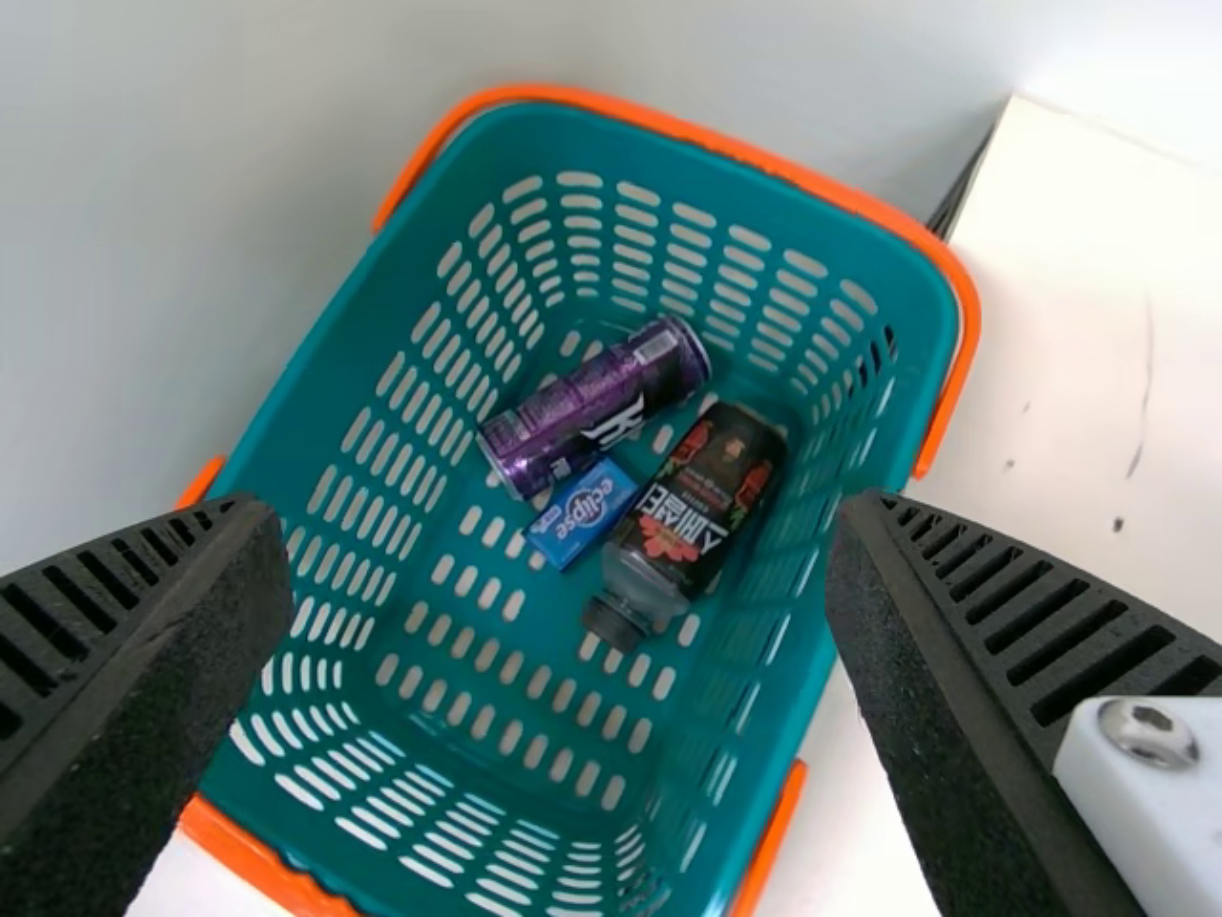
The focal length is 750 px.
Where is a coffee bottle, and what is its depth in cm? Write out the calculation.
Pixel: (695, 509)
Opposite edges: (603, 636), (763, 422)
Apparent span = √((763 − 603)² + (636 − 422)²) = 267 px
True span ≈ 15.9 cm
Distance from the camera = focal length × true span ÷ apparent span = 750 × 15.9 ÷ 267 = 44.7 cm
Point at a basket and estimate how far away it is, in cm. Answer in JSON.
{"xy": [342, 354], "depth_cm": 34.0}
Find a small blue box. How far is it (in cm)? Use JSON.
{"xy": [583, 509], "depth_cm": 48.0}
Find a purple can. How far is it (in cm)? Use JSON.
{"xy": [594, 407], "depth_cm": 46.5}
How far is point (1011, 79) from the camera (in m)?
0.423
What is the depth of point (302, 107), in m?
0.383
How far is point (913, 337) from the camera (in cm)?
35.6
